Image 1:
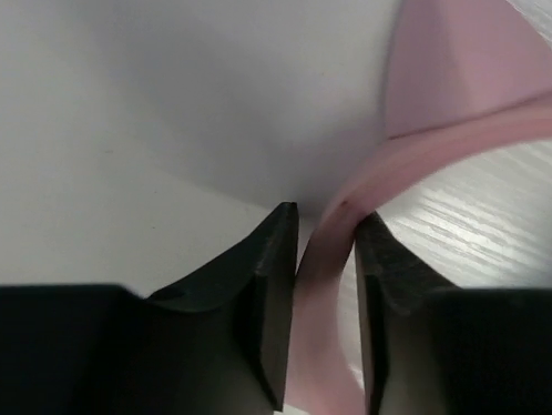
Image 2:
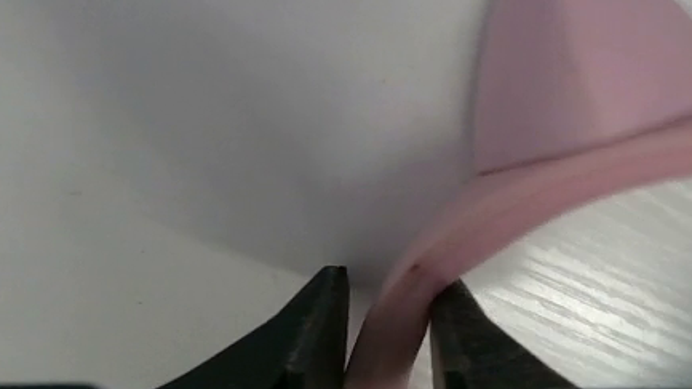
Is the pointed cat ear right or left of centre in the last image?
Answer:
right
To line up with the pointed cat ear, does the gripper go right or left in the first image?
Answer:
right
